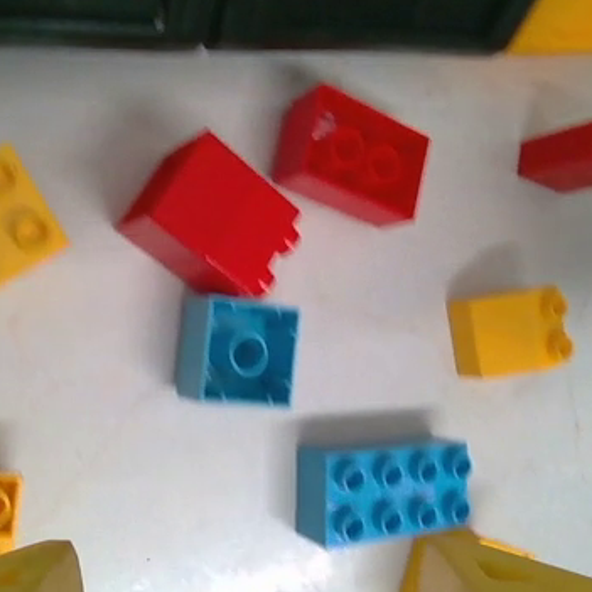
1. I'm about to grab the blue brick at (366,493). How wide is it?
Approximately 31 mm
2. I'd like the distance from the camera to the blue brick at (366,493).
Approximately 226 mm
